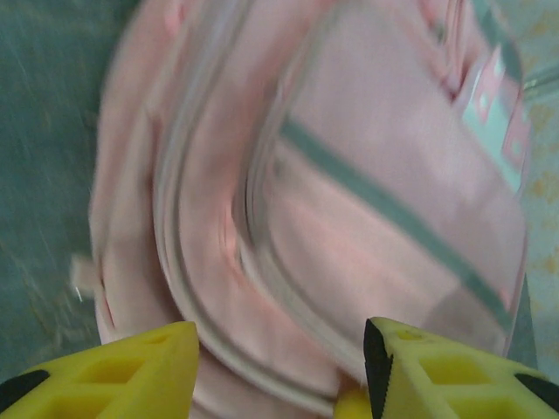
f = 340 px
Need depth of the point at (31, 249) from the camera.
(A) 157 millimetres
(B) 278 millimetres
A
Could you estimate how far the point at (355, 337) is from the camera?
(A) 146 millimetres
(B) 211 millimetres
A
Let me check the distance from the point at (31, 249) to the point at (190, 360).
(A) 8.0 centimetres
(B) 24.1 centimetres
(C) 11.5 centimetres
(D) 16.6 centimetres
C
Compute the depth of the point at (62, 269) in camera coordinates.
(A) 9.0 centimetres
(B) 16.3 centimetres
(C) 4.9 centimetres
B
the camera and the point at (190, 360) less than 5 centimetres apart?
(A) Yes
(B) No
B
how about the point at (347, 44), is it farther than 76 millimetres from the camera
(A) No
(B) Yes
B
